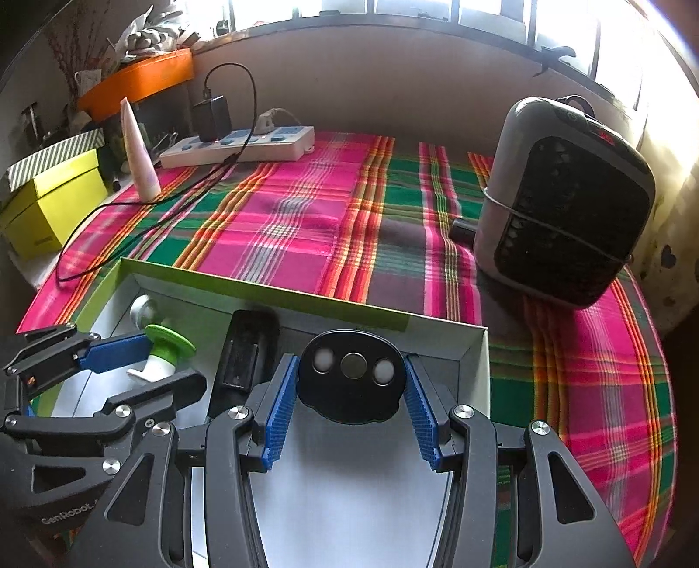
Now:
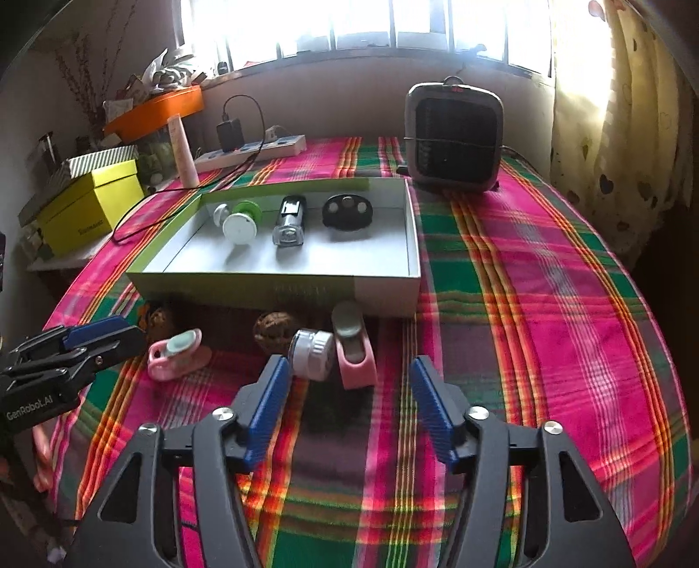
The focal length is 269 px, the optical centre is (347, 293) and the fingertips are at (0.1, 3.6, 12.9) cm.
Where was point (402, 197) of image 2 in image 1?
[466, 349]
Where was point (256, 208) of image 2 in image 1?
[180, 341]
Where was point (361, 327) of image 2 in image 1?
out of view
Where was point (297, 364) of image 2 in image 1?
out of view
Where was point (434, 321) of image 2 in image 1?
out of view
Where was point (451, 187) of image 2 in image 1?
[537, 299]
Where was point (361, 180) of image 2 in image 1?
[393, 305]
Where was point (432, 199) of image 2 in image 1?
[506, 327]
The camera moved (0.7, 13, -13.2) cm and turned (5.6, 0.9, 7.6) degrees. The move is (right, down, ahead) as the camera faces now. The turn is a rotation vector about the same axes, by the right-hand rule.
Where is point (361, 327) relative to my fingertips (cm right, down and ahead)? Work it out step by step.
Same point in image 1: out of view, so can't triangulate
Estimated depth ≈ 14.4 cm
Right of the camera = (x - centre x) × depth / focal length = (361 - 347) × 14.4 / 269 = 0.7 cm
Down from the camera = (y - centre y) × depth / focal length = (327 - 293) × 14.4 / 269 = 1.8 cm
From the fingertips = (right, down, depth) - fingertips = (0.7, 1.8, 14.4) - (0.1, 3.6, 12.9) = (0.6, -1.8, 1.5) cm
Would closing now pinch that exact spot? no
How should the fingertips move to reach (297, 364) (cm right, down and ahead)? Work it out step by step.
Same point in image 1: out of view, so can't triangulate
Estimated depth ≈ 13.5 cm
Right of the camera ≈ -2.6 cm
Down from the camera ≈ 3.7 cm
From the fingertips = (right, down, depth) - fingertips = (-2.6, 3.7, 13.5) - (0.1, 3.6, 12.9) = (-2.7, 0.1, 0.6) cm
Would closing now pinch that exact spot? maybe
